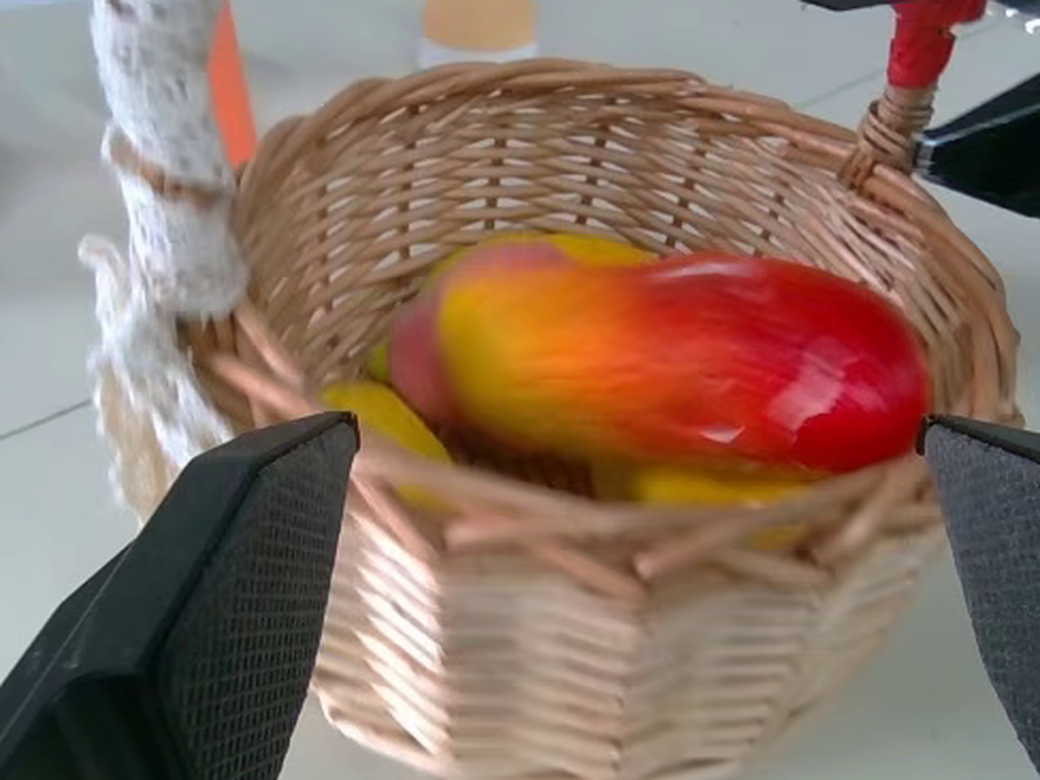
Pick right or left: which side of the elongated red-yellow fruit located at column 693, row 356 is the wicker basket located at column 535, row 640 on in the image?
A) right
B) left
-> B
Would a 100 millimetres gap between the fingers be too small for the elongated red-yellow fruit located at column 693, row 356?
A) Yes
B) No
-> B
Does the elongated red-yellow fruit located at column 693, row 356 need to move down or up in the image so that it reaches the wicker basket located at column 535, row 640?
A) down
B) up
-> A
